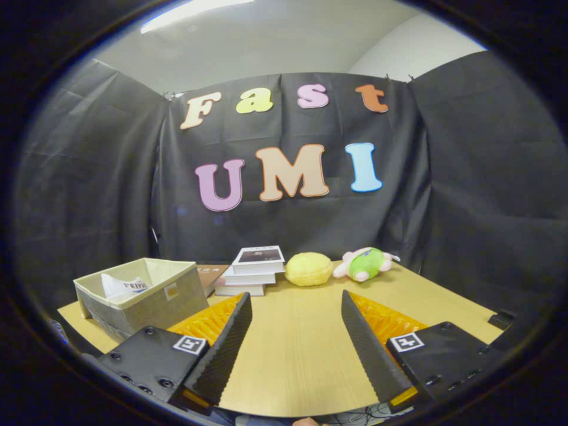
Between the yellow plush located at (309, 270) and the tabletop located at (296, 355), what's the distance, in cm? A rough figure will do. 35 cm
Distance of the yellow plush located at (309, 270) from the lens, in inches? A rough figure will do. 24 in
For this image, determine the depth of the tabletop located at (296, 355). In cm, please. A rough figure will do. 28 cm
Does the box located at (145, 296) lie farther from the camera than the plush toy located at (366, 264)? Nope
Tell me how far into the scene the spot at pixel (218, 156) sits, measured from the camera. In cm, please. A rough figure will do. 111 cm
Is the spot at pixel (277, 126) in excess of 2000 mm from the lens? Nope
